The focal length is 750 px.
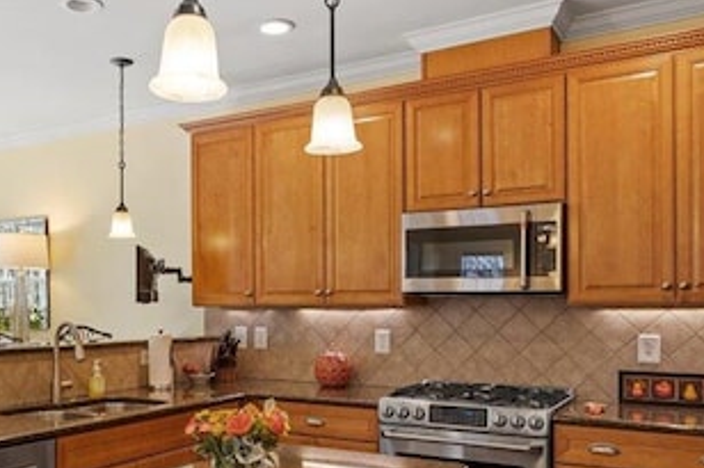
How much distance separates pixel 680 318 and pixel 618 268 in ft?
1.39

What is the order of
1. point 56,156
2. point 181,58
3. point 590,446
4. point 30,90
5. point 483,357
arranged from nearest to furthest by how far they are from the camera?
point 181,58
point 590,446
point 483,357
point 30,90
point 56,156

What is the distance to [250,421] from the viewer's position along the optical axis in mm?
1595

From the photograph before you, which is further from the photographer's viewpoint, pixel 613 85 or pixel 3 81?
pixel 3 81

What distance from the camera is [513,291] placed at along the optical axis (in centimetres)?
370

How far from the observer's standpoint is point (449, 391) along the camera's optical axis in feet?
12.6

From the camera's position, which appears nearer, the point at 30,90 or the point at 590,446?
the point at 590,446

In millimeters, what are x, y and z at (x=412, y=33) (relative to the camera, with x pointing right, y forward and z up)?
(287, 4145, 1027)

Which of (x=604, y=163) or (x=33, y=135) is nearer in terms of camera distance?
(x=604, y=163)

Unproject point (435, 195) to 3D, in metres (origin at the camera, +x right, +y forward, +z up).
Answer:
(0.40, 3.95, 0.18)

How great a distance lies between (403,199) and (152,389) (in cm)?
171

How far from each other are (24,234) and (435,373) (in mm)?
3402

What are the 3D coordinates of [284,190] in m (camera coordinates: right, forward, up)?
(-0.40, 4.30, 0.24)

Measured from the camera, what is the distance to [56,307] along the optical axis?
5711mm

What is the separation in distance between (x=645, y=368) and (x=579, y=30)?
67.0 inches

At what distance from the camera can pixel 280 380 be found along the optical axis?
4.59 meters

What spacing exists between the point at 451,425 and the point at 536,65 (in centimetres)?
172

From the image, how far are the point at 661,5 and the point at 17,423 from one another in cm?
347

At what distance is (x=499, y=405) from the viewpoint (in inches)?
134

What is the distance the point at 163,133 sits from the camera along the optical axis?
535 cm

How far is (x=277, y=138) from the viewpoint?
14.3 feet

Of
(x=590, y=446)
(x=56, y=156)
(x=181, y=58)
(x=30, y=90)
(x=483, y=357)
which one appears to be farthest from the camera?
(x=56, y=156)

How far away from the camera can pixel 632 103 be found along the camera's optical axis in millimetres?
3594
